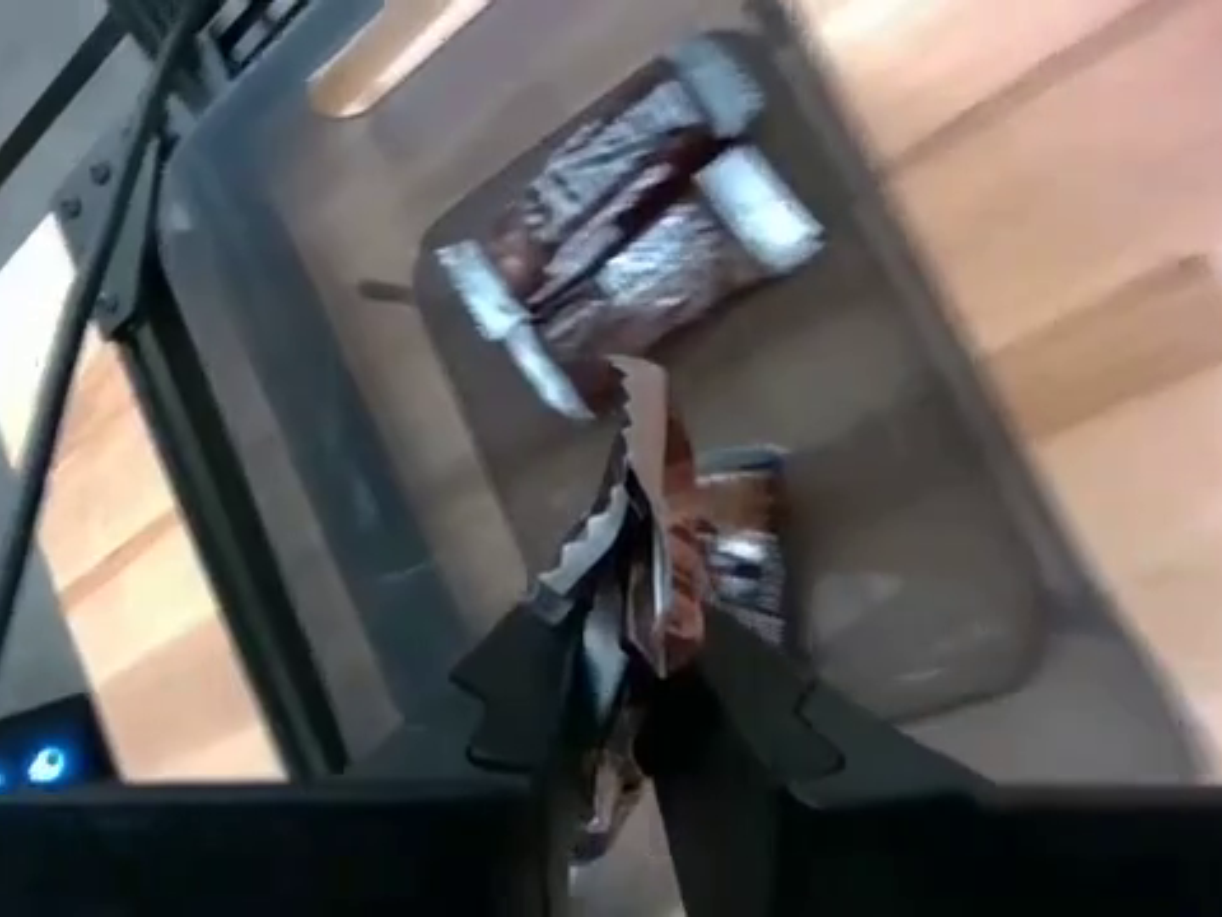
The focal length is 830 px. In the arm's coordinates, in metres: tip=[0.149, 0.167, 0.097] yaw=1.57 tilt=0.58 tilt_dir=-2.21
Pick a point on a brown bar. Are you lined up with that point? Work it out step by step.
Brown bar: pixel (655, 546)
Where the gripper would land: (773, 539)
Offset right in the image ≈ 0.013 m (as if seen from straight overhead; perspective puts the point's pixel left of the landing spot)
Offset up in the image ≈ 0.011 m
Image right, in the arm's axes = (cos(yaw), sin(yaw)) = (cos(1.57), sin(1.57)) = (0.001, 1.000)
Image up, in the arm's axes = (-sin(yaw), cos(yaw)) = (-1.000, 0.001)
Move = offset right × image right + offset up × image up = 0.013 × (0.001, 1.000) + 0.011 × (-1.000, 0.001) = (-0.011, 0.013) m
Goal = tip + move = (0.149, 0.167) + (-0.011, 0.013) = (0.138, 0.180) m
Length of the move = √((-0.011)² + 0.013²) = 0.017 m
Lined up (within 0.02 m)? 0.017 < 0.02, so yes
